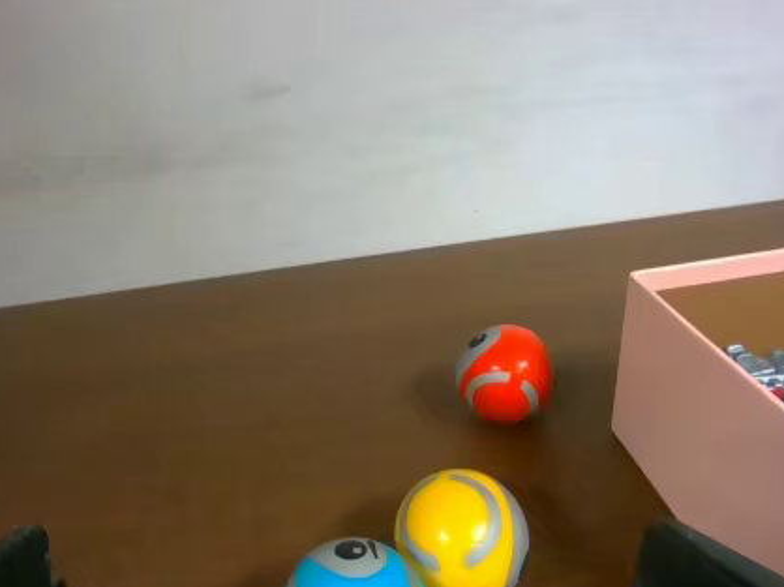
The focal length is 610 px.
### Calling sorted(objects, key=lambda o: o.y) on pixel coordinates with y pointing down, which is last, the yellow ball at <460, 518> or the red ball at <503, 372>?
The yellow ball

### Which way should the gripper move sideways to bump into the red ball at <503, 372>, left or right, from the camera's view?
Right

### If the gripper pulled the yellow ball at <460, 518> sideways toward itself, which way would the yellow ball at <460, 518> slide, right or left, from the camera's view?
Left

